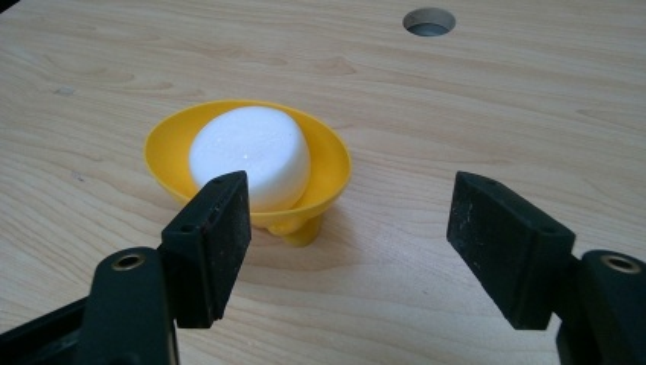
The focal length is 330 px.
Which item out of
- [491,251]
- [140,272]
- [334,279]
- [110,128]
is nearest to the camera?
[140,272]

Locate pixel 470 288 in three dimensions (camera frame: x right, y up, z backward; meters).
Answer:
(0.082, -0.059, -0.184)

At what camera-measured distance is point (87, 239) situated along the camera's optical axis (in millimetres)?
232

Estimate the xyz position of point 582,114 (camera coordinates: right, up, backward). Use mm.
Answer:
(191, 49, -241)

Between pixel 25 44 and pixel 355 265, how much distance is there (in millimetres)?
470

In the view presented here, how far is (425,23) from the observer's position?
339mm

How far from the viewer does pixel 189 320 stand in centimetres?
7.2

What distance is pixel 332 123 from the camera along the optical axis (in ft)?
0.87

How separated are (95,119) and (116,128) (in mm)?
30

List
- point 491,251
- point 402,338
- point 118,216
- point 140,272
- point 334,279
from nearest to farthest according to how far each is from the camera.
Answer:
point 140,272 → point 491,251 → point 402,338 → point 334,279 → point 118,216

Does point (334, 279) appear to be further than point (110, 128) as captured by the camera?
No

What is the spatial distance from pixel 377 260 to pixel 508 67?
20.4 centimetres

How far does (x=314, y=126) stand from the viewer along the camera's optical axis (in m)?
0.19

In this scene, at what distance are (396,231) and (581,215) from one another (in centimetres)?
11.2

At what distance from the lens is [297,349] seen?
17.7 centimetres

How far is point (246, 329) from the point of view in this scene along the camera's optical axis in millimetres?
186

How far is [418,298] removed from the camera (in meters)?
0.18

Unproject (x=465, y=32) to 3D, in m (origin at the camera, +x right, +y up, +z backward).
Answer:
(0.134, 0.140, -0.308)

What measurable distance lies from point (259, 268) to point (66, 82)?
30.5 centimetres

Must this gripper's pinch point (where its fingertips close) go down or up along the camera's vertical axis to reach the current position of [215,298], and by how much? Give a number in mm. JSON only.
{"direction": "down", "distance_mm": 19}

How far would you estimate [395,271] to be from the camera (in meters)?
0.19

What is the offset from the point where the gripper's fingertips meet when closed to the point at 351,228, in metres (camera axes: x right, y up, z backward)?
(0.010, -0.023, -0.100)

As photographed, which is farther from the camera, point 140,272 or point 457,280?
point 457,280

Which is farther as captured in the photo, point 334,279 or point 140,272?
point 334,279

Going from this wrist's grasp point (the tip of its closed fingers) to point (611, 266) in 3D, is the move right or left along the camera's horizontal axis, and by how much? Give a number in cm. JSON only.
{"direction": "right", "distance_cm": 4.7}

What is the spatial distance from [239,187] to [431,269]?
0.463 feet

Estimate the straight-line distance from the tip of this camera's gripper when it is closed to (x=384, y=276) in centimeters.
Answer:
9.8
